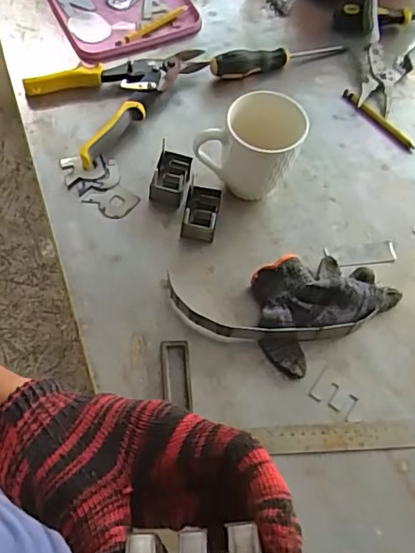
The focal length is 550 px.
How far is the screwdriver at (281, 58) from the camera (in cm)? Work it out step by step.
Opposite edges: (209, 68), (347, 48)
Real size parallel to the image plane ≈ 18.7 cm
Size in pixels = sqrt((347 - 209)^2 + (68 - 48)^2) = 139 px
Distance = focal length * real size / size in pixels = 550 * 18.7 / 139 = 74.0 cm
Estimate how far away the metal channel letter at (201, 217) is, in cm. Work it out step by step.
Opposite edges: (205, 187), (196, 241)
Real size parallel to the image plane ≈ 6.2 cm
Size in pixels = sqrt((205 - 196)^2 + (241 - 187)^2) = 55 px
Distance = focal length * real size / size in pixels = 550 * 6.2 / 55 = 62.0 cm
